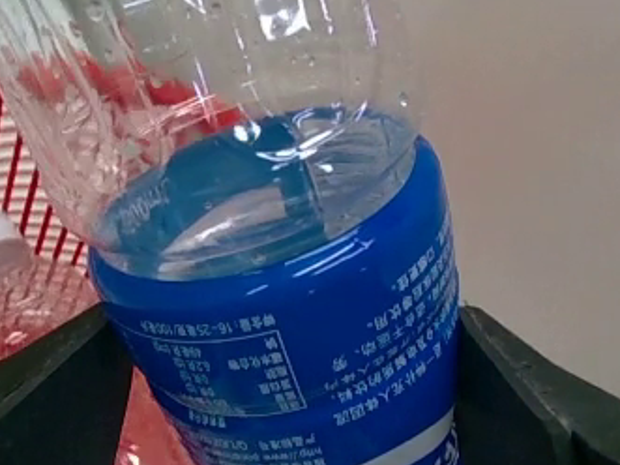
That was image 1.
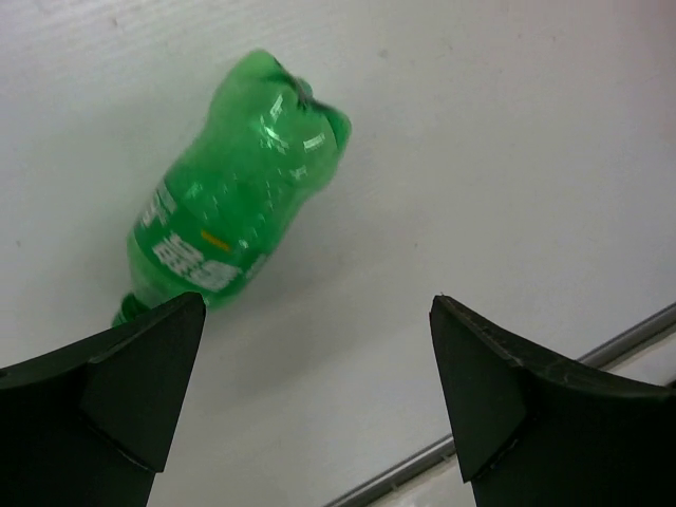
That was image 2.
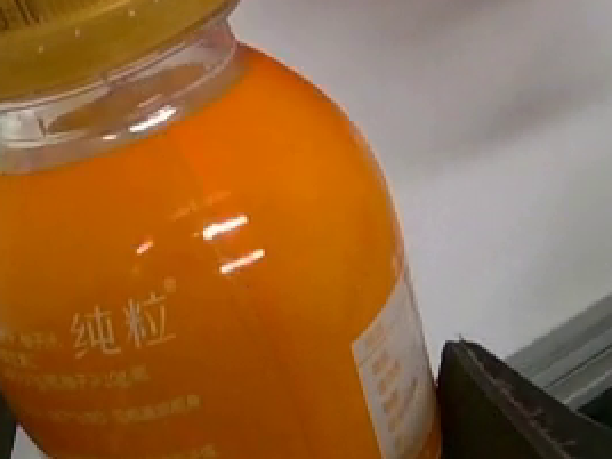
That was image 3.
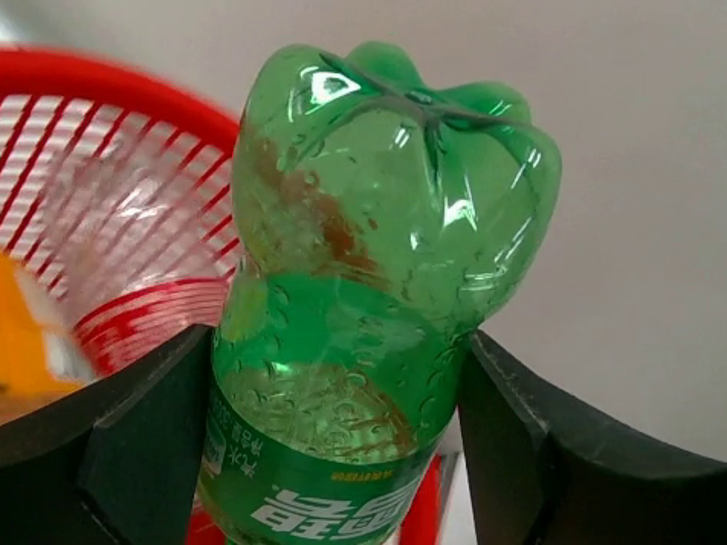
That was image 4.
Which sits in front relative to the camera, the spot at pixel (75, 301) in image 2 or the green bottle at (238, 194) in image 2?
The green bottle at (238, 194) in image 2.
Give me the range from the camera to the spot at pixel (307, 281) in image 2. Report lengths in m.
0.261 m.
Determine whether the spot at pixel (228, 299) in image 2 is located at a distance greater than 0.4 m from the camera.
No.
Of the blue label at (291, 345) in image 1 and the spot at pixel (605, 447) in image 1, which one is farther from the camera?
The blue label at (291, 345) in image 1.
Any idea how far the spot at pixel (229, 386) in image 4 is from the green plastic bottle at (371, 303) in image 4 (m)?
0.035 m.
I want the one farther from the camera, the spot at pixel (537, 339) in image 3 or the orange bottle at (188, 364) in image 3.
The spot at pixel (537, 339) in image 3.
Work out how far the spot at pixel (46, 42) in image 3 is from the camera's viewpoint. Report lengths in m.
0.094 m.
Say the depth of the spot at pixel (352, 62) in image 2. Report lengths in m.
0.220 m.
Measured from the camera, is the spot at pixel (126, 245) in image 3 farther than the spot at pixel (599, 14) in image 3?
No.
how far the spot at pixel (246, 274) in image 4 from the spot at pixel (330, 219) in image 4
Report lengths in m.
0.026 m.
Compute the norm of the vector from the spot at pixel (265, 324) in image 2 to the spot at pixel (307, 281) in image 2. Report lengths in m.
0.039 m.
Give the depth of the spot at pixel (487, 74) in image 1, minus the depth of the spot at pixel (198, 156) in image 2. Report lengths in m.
0.337 m.
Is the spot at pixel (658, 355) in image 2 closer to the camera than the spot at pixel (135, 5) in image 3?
No.
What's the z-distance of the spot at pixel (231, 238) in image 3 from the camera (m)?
0.101 m.
